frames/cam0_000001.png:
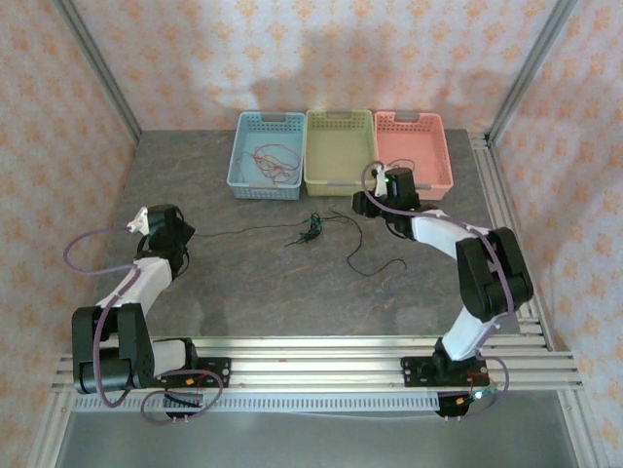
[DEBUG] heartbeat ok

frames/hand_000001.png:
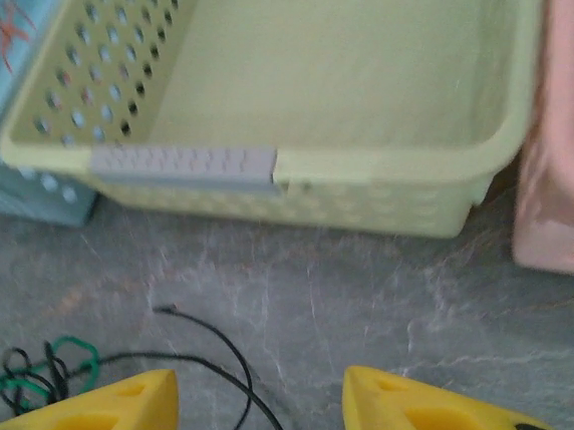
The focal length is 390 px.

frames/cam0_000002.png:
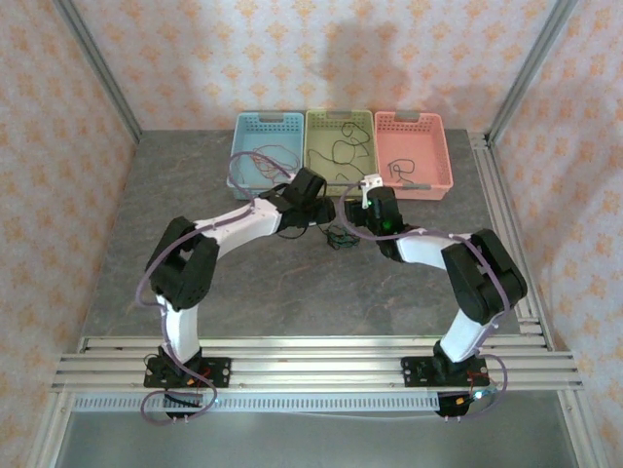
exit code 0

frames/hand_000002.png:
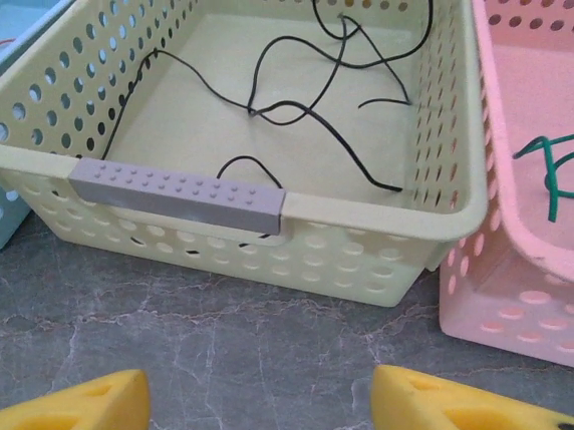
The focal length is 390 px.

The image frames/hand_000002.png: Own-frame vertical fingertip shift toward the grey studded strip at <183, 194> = Up.
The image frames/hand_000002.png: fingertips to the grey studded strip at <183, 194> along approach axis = 5.8 cm.
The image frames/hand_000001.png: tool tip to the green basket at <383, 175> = 6.3 cm.
